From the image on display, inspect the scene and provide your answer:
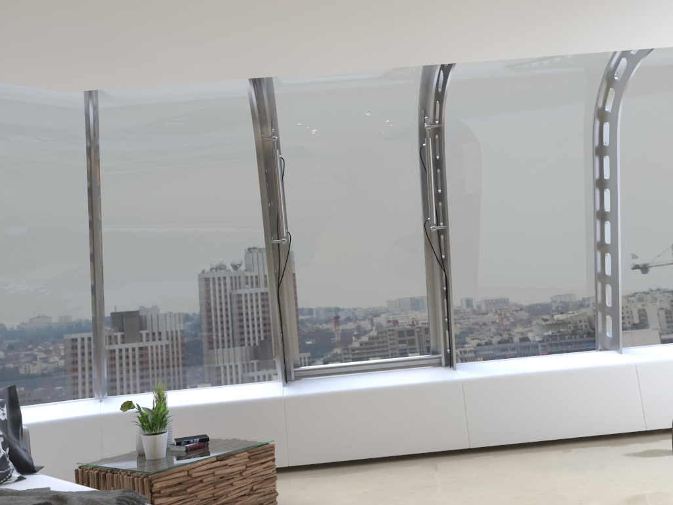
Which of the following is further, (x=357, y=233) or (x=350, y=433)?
(x=357, y=233)

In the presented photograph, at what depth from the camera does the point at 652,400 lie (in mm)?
5058

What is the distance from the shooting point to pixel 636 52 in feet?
16.0

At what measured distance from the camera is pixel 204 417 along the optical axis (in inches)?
194

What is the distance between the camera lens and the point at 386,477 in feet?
14.5

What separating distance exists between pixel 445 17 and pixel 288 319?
9.33ft

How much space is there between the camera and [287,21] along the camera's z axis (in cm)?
338

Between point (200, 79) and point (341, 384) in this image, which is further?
point (341, 384)

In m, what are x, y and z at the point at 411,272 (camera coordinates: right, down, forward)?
(0.70, 0.18, 5.43)

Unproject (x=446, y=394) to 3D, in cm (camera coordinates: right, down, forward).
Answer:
(94, 122, 501)

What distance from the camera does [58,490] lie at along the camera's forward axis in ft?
9.42

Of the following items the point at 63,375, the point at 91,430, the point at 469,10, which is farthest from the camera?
the point at 63,375

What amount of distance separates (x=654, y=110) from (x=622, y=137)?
355 millimetres

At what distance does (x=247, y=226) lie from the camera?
17.4 feet

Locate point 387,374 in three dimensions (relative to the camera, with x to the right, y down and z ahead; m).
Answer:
(0.46, 1.10, 5.26)

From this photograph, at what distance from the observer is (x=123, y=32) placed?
334cm

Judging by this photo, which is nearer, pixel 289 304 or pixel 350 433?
pixel 350 433

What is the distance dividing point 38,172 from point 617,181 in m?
4.98

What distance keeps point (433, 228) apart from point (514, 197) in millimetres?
912

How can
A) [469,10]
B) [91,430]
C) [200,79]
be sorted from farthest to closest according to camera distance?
[91,430], [200,79], [469,10]

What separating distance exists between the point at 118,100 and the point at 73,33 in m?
1.54

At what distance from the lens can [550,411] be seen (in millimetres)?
5020

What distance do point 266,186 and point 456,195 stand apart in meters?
1.73
